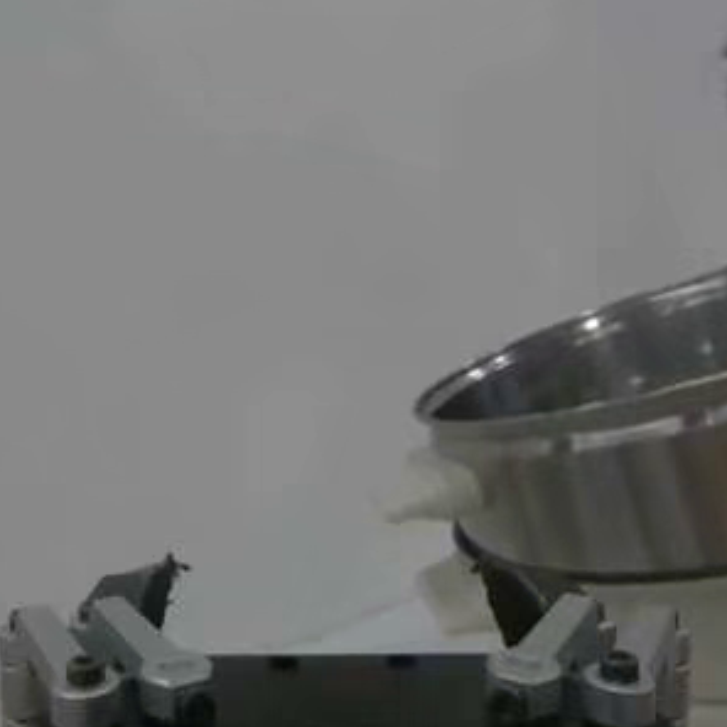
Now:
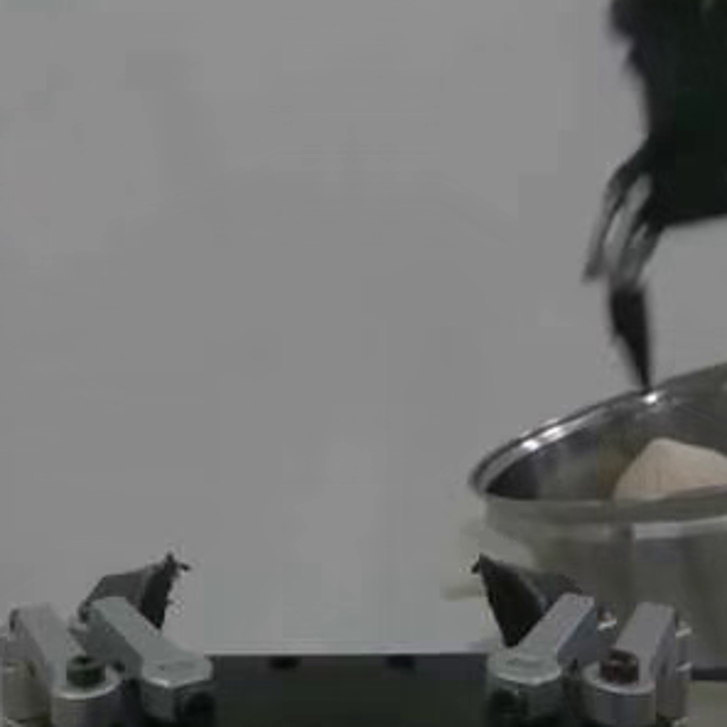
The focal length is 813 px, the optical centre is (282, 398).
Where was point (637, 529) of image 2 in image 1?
[575, 440]
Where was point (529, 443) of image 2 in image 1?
[474, 372]
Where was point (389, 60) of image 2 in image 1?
out of view
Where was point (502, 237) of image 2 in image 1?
[442, 173]
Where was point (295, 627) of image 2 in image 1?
[253, 572]
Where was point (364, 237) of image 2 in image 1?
[304, 177]
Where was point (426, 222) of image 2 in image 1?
[365, 160]
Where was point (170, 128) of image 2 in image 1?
[99, 70]
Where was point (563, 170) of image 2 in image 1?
[500, 103]
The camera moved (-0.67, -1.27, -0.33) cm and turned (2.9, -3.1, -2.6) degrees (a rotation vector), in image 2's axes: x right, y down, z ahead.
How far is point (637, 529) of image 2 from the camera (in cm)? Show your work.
Same point in image 1: (575, 440)
Lens distortion: small
Without the rotation = (575, 440) rotated by (-2.9, 3.1, 2.6) degrees = (624, 497)
Parallax in y = 497 - 529 = -32 px
Pixels from centre = 497 - 398 = 99 px
Depth = (focal length * move down - pixels from centre * move ahead) / parallax = (813 * (-1.27) - 99 * (-0.33)) / (-32) = (-1032.51 - (-32.67)) / (-32) = -999.84 / (-32) = 31.2 cm
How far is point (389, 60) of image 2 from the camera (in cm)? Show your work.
Same point in image 1: out of view, so can't triangulate
Depth by eye: about 70.0 cm
